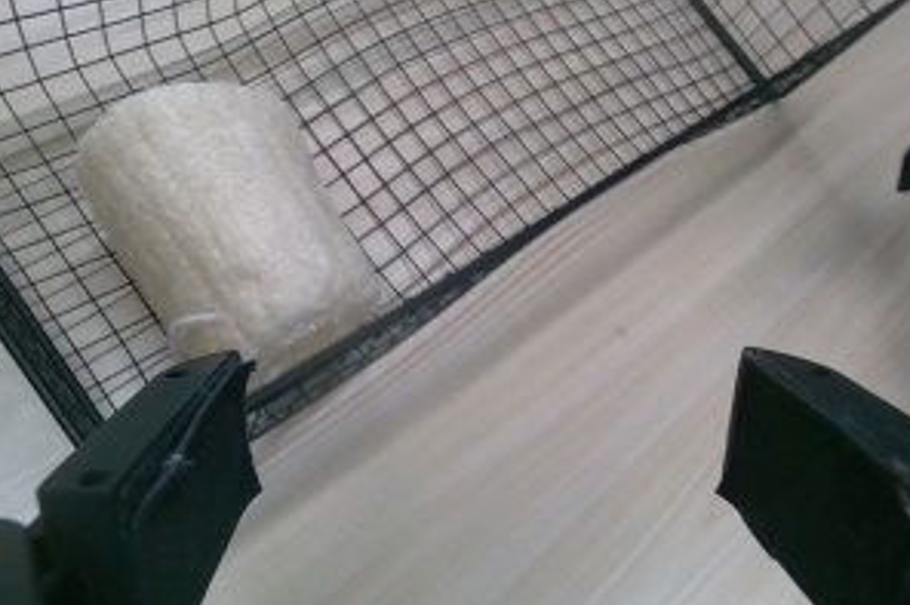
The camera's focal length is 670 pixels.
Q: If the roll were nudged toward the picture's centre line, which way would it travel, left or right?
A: Right
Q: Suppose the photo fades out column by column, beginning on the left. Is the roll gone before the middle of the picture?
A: Yes
